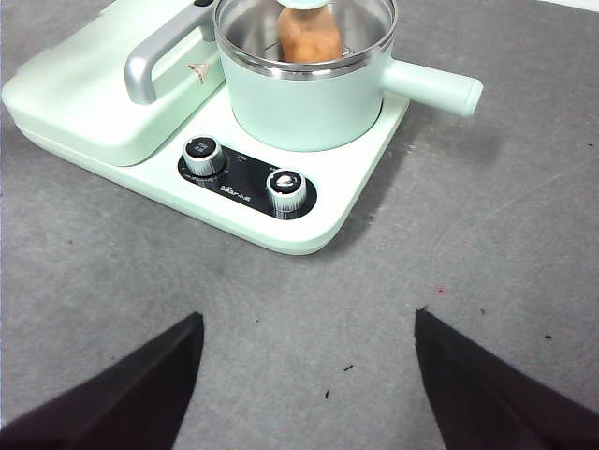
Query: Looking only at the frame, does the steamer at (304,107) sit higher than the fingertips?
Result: Yes.
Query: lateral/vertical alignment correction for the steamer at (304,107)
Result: Left 0.2 cm and up 3.5 cm.
